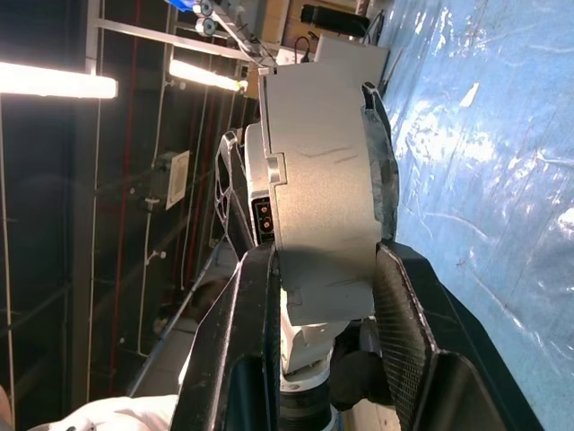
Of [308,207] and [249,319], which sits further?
[308,207]

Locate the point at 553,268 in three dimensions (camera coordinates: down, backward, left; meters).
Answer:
(0.027, -0.194, -0.150)

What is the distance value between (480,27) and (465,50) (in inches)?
0.96

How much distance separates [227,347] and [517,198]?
0.804 ft

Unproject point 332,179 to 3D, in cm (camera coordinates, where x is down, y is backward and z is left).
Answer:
(-1.0, -8.9, -1.3)

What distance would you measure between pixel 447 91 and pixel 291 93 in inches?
14.21

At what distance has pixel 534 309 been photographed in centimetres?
20.0

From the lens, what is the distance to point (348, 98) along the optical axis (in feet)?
0.306

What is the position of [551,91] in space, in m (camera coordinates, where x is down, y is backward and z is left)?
(-0.084, -0.230, -0.177)

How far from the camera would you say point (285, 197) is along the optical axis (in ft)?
0.293

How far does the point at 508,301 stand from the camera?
0.221m

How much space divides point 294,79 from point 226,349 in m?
0.071

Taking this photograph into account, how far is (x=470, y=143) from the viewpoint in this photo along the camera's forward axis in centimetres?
31.6

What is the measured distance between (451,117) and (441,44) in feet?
0.460

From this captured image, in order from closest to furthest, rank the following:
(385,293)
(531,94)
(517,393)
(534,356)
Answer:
1. (517,393)
2. (385,293)
3. (534,356)
4. (531,94)

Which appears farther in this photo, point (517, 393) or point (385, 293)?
point (385, 293)

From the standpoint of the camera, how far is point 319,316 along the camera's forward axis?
0.101 m

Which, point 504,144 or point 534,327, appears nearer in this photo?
point 534,327

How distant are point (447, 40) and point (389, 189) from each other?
43.0cm

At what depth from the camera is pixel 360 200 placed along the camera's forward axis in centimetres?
8.9

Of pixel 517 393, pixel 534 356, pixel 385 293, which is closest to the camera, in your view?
pixel 517 393

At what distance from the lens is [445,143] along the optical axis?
36.4 cm

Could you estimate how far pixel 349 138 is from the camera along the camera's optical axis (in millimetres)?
90
